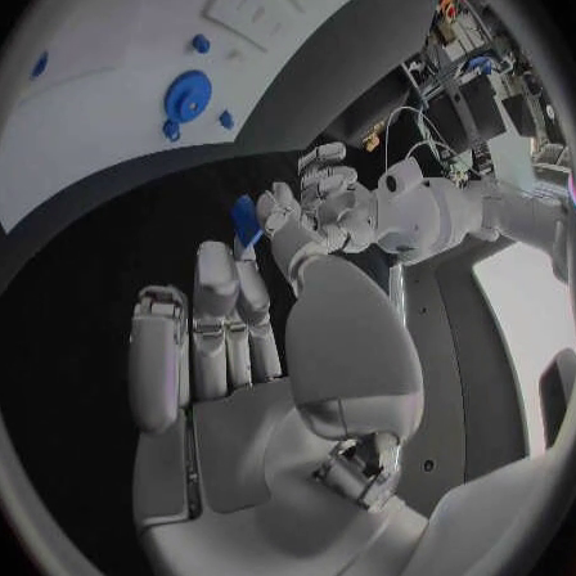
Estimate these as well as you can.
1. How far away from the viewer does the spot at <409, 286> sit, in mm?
about 2130 mm
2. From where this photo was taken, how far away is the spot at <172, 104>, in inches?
about 5.1 in
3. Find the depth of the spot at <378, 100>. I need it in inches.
about 33.9 in
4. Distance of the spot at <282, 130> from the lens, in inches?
about 16.4 in
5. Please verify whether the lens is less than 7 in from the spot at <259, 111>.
no
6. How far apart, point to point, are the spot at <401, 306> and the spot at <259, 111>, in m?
about 2.512 m
